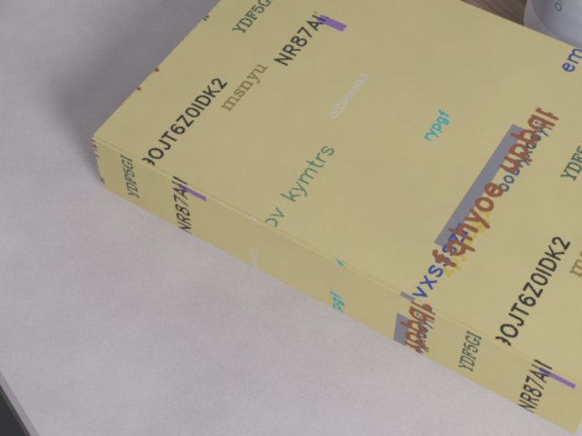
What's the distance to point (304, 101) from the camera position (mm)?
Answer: 369
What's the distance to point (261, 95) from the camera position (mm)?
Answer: 371
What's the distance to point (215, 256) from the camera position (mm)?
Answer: 366
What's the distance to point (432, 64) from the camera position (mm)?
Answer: 379
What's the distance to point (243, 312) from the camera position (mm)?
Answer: 354
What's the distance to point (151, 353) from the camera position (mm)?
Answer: 345
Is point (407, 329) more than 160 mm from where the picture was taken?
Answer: yes
